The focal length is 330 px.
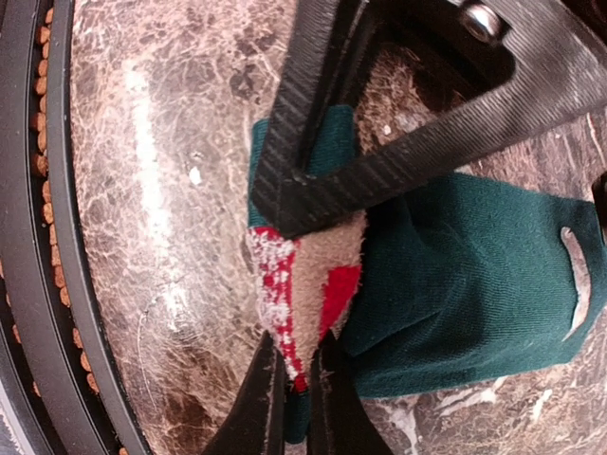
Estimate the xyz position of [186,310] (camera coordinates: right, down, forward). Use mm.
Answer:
(-33, 25, 94)

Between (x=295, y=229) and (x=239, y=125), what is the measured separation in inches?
1.64

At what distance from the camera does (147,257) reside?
3.66 inches

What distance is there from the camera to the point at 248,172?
96 mm

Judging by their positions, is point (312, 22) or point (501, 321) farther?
point (501, 321)

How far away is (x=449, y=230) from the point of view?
103mm

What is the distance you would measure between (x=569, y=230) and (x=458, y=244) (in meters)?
0.07

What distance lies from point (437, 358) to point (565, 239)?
0.262ft

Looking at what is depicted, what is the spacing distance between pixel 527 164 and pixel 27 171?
0.19 meters

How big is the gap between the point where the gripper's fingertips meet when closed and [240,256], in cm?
3.2

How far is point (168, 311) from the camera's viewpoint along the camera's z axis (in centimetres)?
9.4

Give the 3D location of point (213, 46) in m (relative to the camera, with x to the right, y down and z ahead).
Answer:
(-0.027, -0.061, 0.095)

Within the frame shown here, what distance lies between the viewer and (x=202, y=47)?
3.74 inches

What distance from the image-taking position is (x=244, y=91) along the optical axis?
9.7 centimetres

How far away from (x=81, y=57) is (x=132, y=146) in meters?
0.04

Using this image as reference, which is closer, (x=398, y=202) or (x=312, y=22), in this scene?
(x=312, y=22)

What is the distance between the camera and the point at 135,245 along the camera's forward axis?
0.09m

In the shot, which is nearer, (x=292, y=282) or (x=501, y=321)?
(x=292, y=282)

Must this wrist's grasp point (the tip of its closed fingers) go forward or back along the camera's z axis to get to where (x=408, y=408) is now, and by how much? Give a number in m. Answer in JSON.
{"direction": "forward", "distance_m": 0.023}

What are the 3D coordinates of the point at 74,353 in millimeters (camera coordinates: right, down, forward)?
(-79, 45, 92)

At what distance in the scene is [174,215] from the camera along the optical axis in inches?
3.71

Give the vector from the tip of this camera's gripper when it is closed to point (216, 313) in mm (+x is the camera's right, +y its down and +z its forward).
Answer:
(-25, -4, 15)

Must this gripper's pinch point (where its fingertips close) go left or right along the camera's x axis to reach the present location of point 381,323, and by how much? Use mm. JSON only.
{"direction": "right", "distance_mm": 26}

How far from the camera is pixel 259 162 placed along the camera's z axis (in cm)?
7.6

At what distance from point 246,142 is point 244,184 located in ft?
0.04
